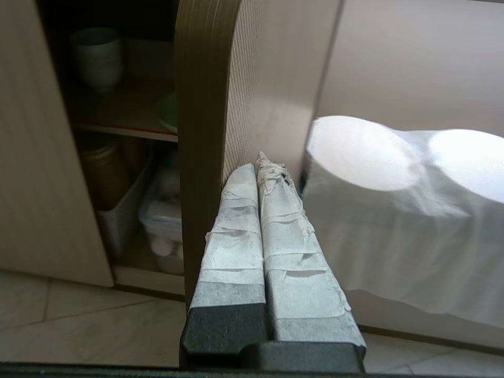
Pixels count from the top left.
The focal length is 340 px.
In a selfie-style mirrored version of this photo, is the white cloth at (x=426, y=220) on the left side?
yes
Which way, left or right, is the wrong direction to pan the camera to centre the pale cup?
right
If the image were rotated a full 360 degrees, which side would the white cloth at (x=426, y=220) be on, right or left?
right
